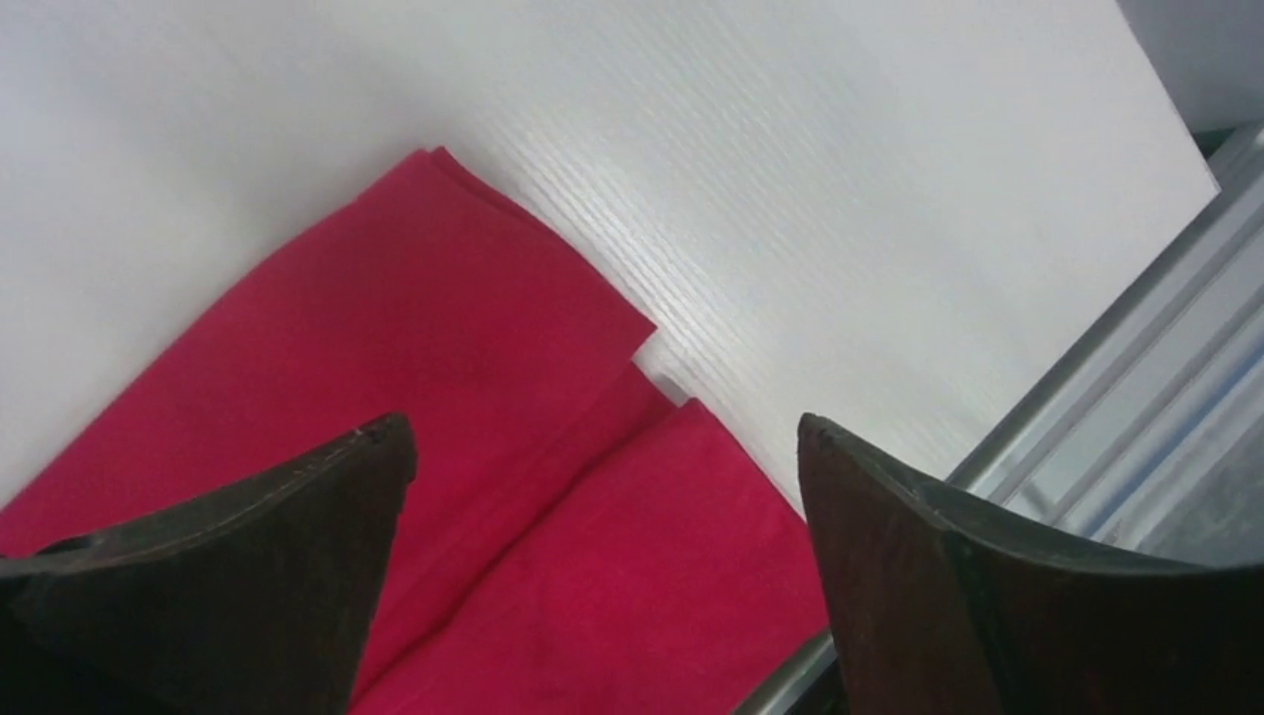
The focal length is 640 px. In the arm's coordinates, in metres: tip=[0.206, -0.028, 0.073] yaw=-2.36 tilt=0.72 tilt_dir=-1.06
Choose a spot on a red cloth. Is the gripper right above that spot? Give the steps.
Red cloth: pixel (428, 312)
Where the gripper would land: (565, 373)
Offset right in the picture ≈ -0.042 m
Offset up in the picture ≈ 0.020 m
Picture right, in the arm's axes = (cos(yaw), sin(yaw)) = (cos(-2.36), sin(-2.36)) = (-0.710, -0.704)
Picture up, in the arm's axes = (-sin(yaw), cos(yaw)) = (0.704, -0.710)
Move = offset right × picture right + offset up × picture up = -0.042 × (-0.710, -0.704) + 0.020 × (0.704, -0.710) = (0.044, 0.015) m
Target = tip + move = (0.206, -0.028) + (0.044, 0.015) = (0.250, -0.013) m
Length of the move = √(0.044² + 0.015²) = 0.046 m
Lined up (within 0.02 m)? 0.046 ≥ 0.02, so no
